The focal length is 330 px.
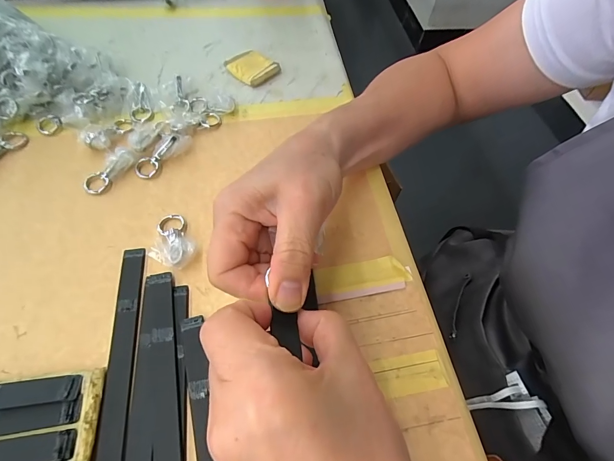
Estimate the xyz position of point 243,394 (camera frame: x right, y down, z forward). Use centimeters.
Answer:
(-2.3, 6.0, 12.1)

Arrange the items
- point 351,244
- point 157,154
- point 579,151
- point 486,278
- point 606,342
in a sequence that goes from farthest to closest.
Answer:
1. point 486,278
2. point 157,154
3. point 351,244
4. point 579,151
5. point 606,342

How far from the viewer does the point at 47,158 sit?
31.3 centimetres

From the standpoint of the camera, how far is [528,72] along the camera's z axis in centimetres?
27.5

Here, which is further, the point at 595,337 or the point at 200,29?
the point at 200,29

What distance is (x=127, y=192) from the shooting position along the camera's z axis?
0.978ft

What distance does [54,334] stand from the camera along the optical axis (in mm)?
230

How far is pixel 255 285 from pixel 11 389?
0.162 meters

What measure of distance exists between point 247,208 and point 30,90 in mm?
281

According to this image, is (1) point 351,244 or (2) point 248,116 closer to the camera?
(1) point 351,244

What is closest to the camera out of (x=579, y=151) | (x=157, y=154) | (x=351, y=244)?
(x=579, y=151)

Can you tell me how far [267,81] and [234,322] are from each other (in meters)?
0.318

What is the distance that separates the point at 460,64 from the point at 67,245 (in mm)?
379

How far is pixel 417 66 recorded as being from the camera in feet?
1.104

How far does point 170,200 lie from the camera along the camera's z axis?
294mm

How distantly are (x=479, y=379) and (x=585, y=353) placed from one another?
4.14 inches

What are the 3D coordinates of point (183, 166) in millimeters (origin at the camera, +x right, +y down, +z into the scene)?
(-117, -61, 315)

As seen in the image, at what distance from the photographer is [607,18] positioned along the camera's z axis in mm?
216

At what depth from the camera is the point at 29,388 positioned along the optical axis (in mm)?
203

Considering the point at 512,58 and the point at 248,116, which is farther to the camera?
the point at 248,116

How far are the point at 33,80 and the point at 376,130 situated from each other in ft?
1.052

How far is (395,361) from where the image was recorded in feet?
0.741

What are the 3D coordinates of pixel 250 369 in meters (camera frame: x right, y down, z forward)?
(-0.022, 0.053, 0.127)
